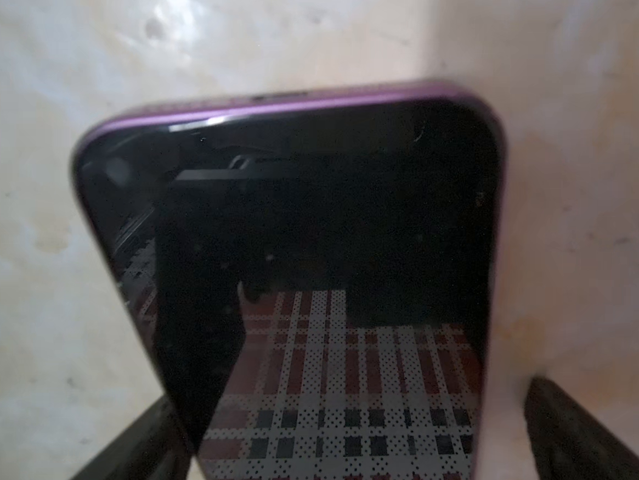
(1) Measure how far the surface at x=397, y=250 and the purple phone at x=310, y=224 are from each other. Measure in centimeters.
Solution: 1.8cm
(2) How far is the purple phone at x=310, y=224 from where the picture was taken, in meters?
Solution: 0.065m
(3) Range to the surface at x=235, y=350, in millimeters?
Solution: 82mm
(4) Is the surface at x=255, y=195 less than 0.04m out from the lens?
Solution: no
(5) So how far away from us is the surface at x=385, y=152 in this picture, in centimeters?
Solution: 5.9cm
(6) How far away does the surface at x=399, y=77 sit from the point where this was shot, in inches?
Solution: 2.3in
